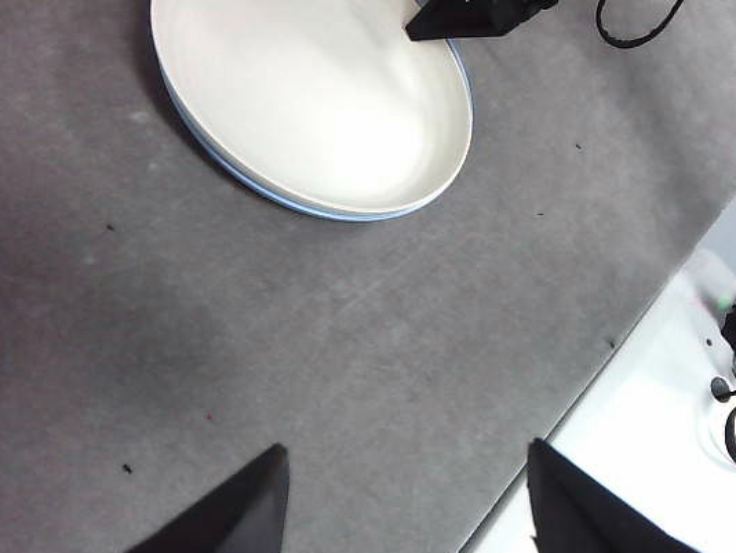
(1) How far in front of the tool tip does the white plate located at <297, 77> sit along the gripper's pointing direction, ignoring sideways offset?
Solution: The white plate located at <297, 77>: 0.319 m.
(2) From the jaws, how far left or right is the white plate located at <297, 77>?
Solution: Around 0.073 m to the left.
